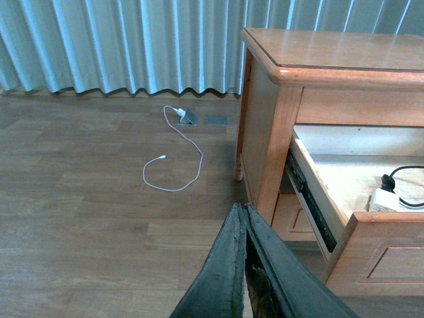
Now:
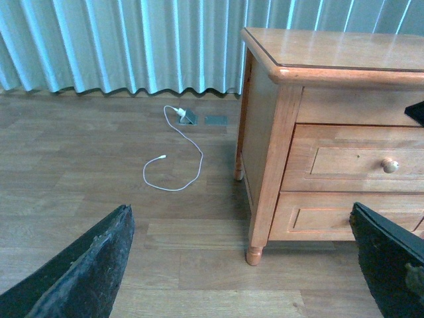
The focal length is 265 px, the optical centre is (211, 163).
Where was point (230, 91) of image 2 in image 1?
[229, 91]
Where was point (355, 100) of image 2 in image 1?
[355, 100]
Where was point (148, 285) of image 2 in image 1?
[148, 285]
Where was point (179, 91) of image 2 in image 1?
[179, 91]
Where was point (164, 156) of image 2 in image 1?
[164, 156]
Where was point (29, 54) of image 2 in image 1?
[29, 54]
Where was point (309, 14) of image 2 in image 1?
[309, 15]
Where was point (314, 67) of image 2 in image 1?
[314, 68]
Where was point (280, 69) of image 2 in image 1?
[280, 69]
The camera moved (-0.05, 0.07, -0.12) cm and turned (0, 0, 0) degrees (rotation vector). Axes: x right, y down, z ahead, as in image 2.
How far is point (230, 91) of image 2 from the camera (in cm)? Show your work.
Same point in image 1: (229, 91)
Lens distortion: small
Without the rotation = (229, 91) rotated by (0, 0, 0) degrees = (229, 91)
Disparity in x = 229 - 230 = -1 px, too small to triangulate
Depth: about 174.5 cm
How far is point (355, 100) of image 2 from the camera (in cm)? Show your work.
Same point in image 1: (355, 100)
Lens distortion: small
Without the rotation = (355, 100) rotated by (0, 0, 0) degrees = (355, 100)
Disparity in x = 355 - 355 = 0 px, too small to triangulate
Depth: about 41.8 cm
